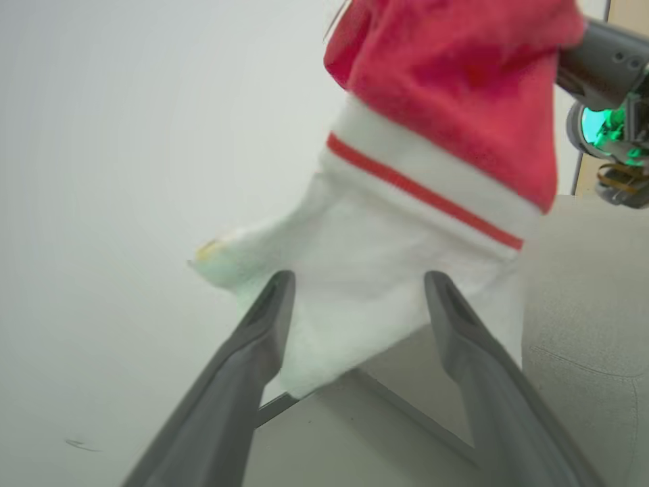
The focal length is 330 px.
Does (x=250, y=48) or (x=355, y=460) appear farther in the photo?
(x=355, y=460)

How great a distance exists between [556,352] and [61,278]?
2.192ft

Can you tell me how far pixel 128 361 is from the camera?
556 mm

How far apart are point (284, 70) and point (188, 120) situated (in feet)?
0.601

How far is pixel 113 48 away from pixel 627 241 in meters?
0.978

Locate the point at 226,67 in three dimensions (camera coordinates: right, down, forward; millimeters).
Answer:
(-148, -269, 515)

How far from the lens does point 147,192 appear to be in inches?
19.91

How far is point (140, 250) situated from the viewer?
1.713 feet

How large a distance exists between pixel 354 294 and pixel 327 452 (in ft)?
2.240

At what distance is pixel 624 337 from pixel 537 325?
0.111 meters

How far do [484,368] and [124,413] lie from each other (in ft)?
2.192

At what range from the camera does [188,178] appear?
53.1 cm

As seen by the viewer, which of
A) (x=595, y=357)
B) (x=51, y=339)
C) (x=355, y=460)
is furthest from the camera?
(x=355, y=460)

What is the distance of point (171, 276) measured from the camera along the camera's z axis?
0.558 m

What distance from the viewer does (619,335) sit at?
398 millimetres

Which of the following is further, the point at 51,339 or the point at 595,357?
the point at 51,339

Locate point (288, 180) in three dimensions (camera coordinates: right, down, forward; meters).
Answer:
(-0.065, -0.118, 0.627)

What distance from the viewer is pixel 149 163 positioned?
0.496 metres

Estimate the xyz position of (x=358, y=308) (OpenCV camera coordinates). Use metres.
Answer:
(0.013, 0.024, 0.124)

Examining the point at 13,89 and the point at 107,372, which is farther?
the point at 107,372

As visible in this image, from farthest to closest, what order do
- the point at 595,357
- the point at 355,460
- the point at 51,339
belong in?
the point at 355,460 > the point at 51,339 > the point at 595,357

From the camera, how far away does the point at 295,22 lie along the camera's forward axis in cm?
55.0

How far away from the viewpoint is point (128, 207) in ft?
1.633
